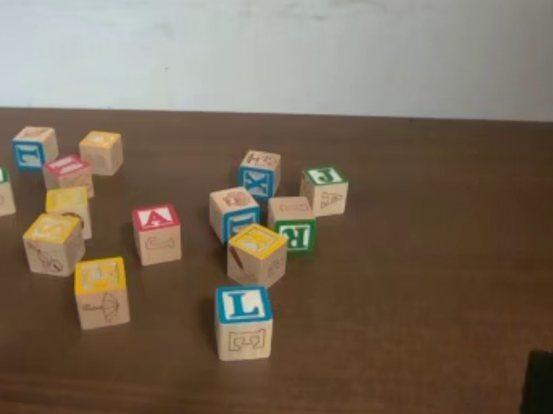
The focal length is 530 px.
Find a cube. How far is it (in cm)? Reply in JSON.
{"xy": [102, 287], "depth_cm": 31.5}
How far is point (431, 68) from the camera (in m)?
0.598
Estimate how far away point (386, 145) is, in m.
0.560
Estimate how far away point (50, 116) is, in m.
0.612
